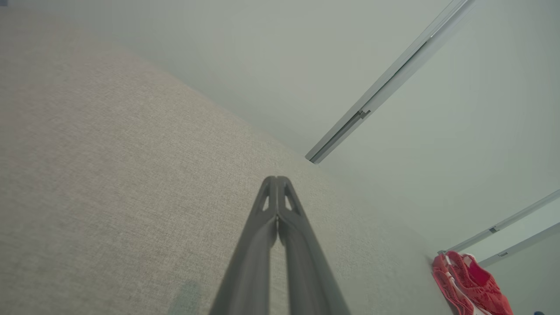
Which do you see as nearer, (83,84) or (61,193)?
(61,193)

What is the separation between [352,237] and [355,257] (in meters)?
0.04

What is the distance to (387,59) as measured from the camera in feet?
1.96

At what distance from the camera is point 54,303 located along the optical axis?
0.353 ft

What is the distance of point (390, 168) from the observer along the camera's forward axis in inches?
31.83

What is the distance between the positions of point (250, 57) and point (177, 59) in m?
0.20

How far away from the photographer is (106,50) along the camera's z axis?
11.94 inches

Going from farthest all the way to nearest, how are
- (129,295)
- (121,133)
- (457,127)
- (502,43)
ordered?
(457,127), (502,43), (121,133), (129,295)

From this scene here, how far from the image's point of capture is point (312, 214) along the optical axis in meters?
0.30

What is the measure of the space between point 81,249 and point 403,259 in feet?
1.48

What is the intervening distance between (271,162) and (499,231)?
126.1cm

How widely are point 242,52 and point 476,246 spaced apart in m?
1.35

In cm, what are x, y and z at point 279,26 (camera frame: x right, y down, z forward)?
(-0.1, -32.4, 54.5)

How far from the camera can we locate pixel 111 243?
141 millimetres

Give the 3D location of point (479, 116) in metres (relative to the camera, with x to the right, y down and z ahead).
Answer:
(0.648, -0.120, 0.678)

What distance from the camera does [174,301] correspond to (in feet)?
0.47

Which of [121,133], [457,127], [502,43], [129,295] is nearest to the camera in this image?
[129,295]

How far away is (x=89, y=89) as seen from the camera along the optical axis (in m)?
0.22

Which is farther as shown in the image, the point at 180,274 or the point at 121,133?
the point at 121,133

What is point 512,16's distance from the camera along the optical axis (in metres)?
0.51

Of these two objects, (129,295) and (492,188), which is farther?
(492,188)

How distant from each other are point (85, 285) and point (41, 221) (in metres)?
0.05

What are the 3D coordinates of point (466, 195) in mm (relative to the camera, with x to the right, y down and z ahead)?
(768, 174, 867)
